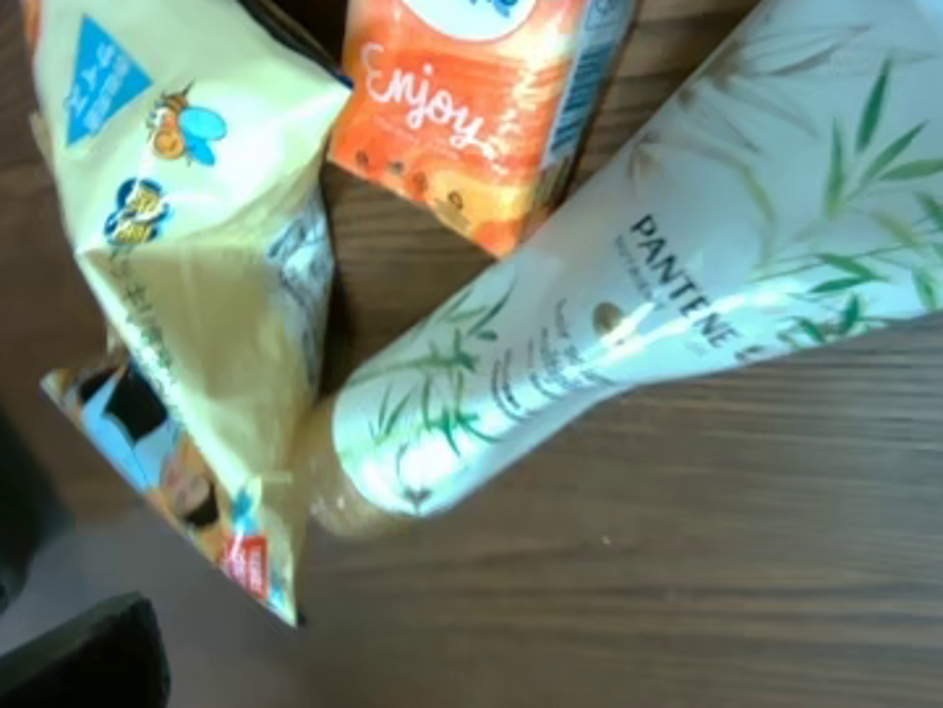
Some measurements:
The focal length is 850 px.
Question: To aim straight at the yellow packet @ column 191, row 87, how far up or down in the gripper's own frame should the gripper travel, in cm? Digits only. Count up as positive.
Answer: +4.4

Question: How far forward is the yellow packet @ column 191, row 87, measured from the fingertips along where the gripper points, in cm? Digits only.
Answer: 11.1

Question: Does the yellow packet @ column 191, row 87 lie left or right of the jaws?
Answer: left

